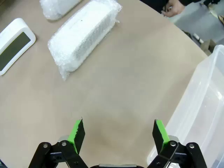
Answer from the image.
hey which is further back, the surface at x=86, y=37 or the surface at x=156, y=65
Answer:
surface at x=156, y=65
how far apart the dark-faced clock at x=14, y=45 and the surface at x=25, y=40
Report lengths in centimetres. Just the number.
Answer:
3.0
I need the actual distance from the surface at x=23, y=66 to the surface at x=156, y=65, not the on-screen one. Report lengths in centimetres. Just the number.
Answer:
31.1
Please verify whether the lens is less than 9 centimetres from the dark-faced clock at x=14, y=45.
Answer:
No.
The surface at x=152, y=50 is how far from the camera? Report lengths in centimetres. Just the number.
Answer:
28.3
